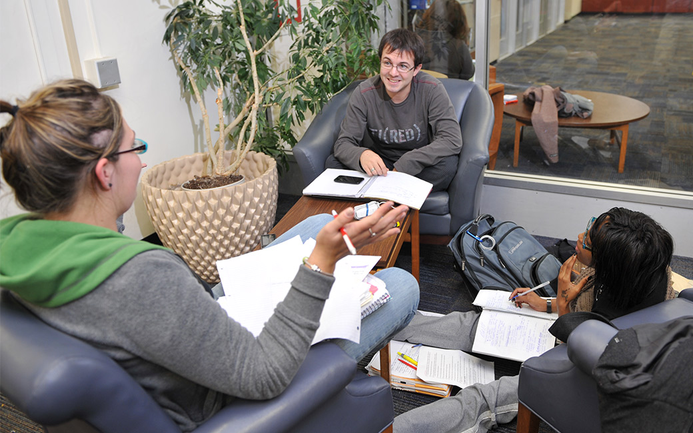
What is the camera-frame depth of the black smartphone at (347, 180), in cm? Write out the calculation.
Edge pixels: (335, 178), (362, 181)
True size parallel to the image plane ≈ 12.8 cm
Size in the image = √((362 - 335)² + (181 - 178)²) = 27 px
Focal length ≈ 530 px
Depth = focal length × true size / size in the image = 530 × 12.8 / 27 = 251.3 cm
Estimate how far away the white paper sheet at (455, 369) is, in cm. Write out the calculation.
Edge pixels: (417, 361), (494, 375)
True size parallel to the image plane ≈ 29.7 cm
Size in the image = √((494 - 417)² + (375 - 361)²) = 78 px
Depth = focal length × true size / size in the image = 530 × 29.7 / 78 = 201.8 cm
